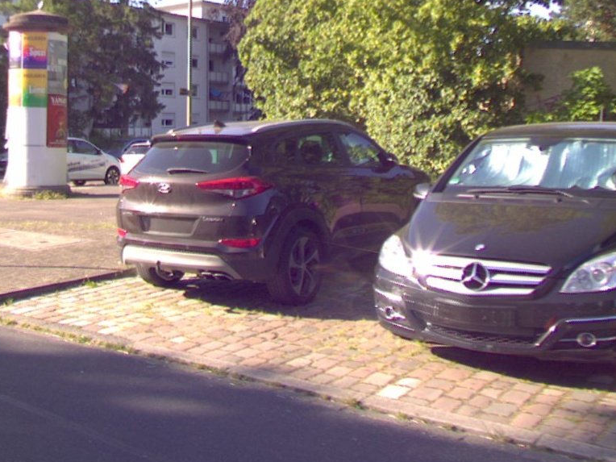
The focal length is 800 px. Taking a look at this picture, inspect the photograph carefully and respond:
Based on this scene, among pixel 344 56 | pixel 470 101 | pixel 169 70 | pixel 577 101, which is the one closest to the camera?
pixel 577 101

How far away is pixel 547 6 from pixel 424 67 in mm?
3001

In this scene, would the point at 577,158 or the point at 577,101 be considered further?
the point at 577,101

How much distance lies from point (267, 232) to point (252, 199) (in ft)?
0.95

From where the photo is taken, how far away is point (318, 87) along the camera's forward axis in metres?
16.4

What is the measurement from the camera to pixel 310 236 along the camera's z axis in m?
7.46

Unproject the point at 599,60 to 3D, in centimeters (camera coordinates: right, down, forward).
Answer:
(436, -253, 1275)

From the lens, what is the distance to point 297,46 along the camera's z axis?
1683 cm

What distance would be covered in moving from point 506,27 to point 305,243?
698 cm

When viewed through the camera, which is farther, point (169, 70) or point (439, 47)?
point (169, 70)

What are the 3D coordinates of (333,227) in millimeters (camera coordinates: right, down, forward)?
(222, -40, 7818)

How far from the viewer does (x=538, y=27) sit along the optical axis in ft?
40.1

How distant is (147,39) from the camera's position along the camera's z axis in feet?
189

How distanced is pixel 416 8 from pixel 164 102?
59.0 metres

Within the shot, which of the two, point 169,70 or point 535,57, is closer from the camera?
point 535,57

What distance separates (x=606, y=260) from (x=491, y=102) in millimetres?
8999

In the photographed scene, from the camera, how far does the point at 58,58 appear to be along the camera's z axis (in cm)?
1766

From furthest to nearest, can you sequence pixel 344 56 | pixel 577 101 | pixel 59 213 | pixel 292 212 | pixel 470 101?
pixel 344 56
pixel 59 213
pixel 470 101
pixel 577 101
pixel 292 212

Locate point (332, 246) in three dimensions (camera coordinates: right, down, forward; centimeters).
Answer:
(21, 13, 779)

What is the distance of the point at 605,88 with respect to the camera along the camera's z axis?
39.9 feet

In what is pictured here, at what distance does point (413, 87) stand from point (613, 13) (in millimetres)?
49657

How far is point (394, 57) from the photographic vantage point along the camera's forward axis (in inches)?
522

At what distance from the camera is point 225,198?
680 cm
